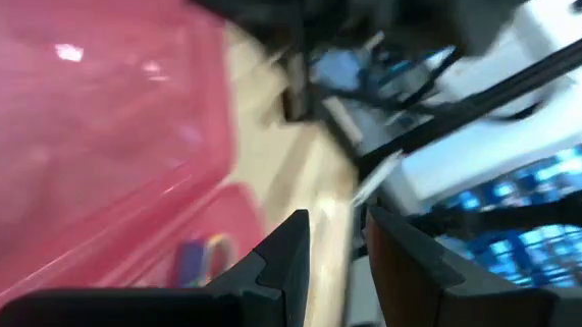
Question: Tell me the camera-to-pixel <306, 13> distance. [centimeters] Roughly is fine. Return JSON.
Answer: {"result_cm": 25}

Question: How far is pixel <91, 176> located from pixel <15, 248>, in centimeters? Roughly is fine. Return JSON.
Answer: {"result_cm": 7}

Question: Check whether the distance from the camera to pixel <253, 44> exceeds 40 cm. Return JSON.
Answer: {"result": true}

